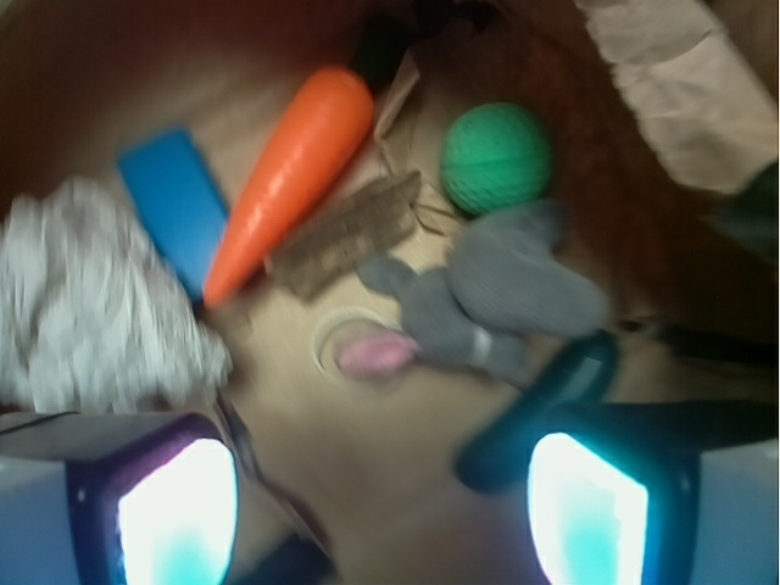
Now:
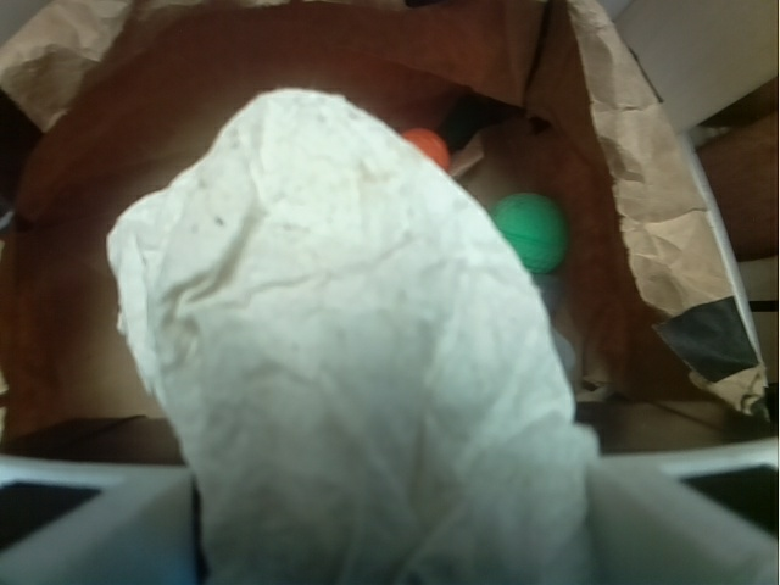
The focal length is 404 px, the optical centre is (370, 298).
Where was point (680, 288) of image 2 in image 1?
[727, 149]
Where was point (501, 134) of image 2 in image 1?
[440, 48]
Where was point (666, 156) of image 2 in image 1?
out of view
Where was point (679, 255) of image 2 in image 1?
[712, 100]
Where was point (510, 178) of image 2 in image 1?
[464, 97]
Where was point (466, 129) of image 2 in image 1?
[395, 53]
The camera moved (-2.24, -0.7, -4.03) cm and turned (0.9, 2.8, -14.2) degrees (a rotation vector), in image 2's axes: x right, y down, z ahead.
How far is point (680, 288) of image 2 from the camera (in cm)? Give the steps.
Match in image 1: (727, 149)
Lens distortion: too large to triangulate
Estimated depth ≈ 11.1 cm
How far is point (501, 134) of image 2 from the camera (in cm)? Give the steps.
Match in image 1: (440, 48)
Lens distortion: too large to triangulate
Estimated depth ≈ 20.6 cm
